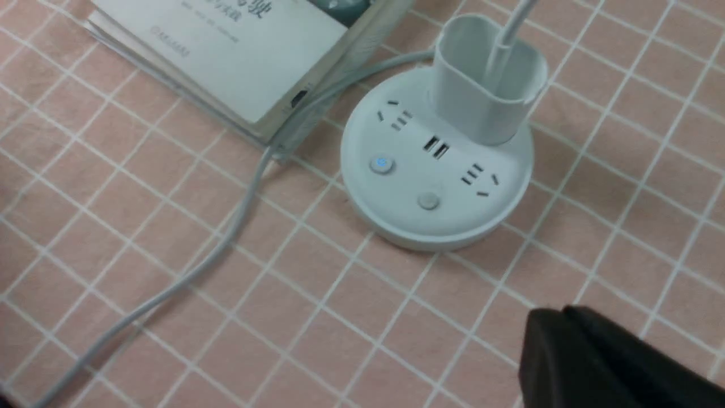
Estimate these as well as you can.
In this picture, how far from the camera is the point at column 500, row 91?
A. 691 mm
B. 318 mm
B.
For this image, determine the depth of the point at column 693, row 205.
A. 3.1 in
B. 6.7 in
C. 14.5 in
C.
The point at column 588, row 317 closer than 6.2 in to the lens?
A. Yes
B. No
A.
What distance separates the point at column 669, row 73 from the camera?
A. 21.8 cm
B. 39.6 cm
B.
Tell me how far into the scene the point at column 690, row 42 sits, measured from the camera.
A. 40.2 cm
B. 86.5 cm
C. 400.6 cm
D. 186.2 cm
A.
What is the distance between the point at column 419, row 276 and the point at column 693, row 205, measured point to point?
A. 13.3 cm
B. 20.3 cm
B.
